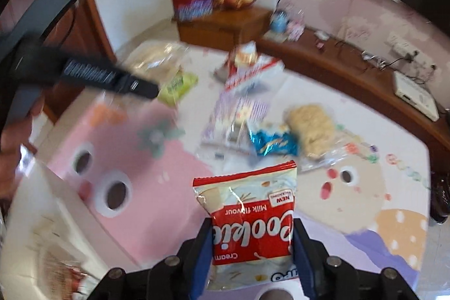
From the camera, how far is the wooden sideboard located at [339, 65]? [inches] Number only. 33.4
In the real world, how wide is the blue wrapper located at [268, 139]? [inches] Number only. 1.4
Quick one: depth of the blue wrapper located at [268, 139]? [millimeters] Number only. 223
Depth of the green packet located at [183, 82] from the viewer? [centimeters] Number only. 29.6
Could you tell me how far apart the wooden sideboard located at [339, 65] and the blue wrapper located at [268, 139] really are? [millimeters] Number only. 910
